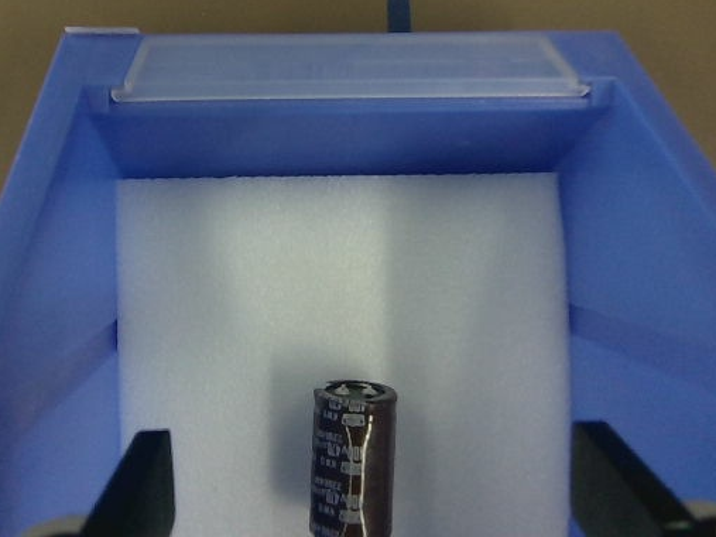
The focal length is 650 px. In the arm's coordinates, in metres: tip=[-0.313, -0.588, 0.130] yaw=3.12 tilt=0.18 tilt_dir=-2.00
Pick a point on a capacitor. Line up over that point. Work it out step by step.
Capacitor: at (353, 427)
Going straight down, the gripper lands at: (331, 365)
Gap right in the image ≈ 0.004 m
Gap up in the image ≈ -0.015 m
Image right, in the arm's axes = (cos(yaw), sin(yaw)) = (cos(3.12), sin(3.12)) = (-1.000, 0.022)
Image up, in the arm's axes = (-sin(yaw), cos(yaw)) = (-0.022, -1.000)
Move = gap right * image right + gap up * image up = 0.004 * (-1.000, 0.022) + (-0.015) * (-0.022, -1.000) = (-0.004, 0.015) m
New position = tip + move = (-0.313, -0.588) + (-0.004, 0.015) = (-0.317, -0.573) m
Distance to move = sqrt((-0.004)^2 + 0.015^2) = 0.016 m
Lined up to begin with (within 0.02 m)? 0.016 < 0.02, so yes
